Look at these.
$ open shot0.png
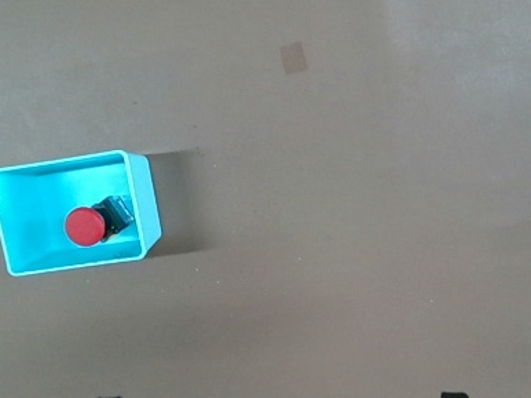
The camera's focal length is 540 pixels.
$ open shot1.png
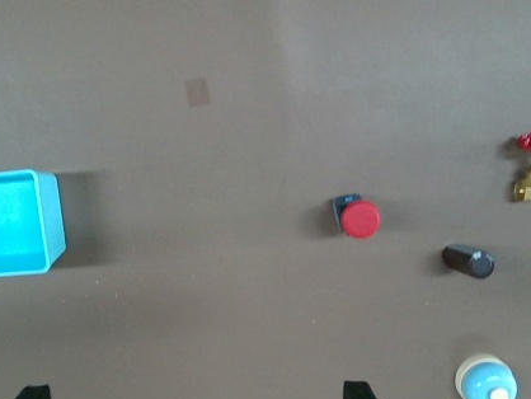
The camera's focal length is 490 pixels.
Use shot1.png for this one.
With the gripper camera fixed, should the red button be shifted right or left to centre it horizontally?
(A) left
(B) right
A
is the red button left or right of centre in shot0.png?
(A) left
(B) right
A
